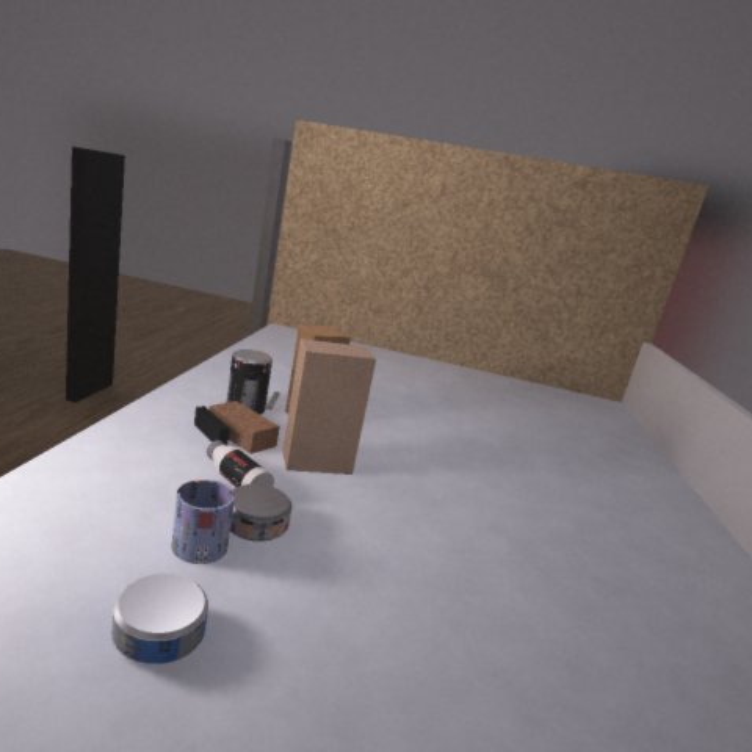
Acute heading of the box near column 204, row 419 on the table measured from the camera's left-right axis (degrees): 49°
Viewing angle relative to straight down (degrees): 73°
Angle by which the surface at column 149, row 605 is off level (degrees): 0°
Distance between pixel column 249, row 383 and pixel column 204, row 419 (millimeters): 116 millimeters
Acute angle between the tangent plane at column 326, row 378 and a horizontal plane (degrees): 90°
